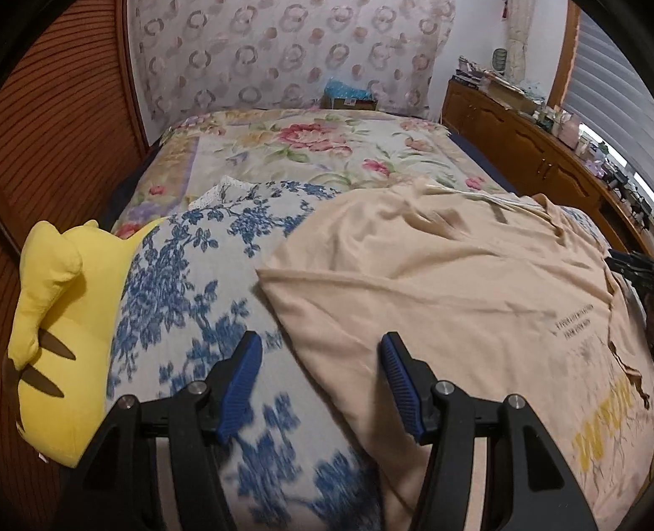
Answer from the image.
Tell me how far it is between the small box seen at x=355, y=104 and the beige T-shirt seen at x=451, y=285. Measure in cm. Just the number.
172.3
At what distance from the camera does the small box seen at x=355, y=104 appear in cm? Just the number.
148.7
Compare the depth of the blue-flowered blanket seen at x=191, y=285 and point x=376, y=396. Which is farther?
blue-flowered blanket seen at x=191, y=285
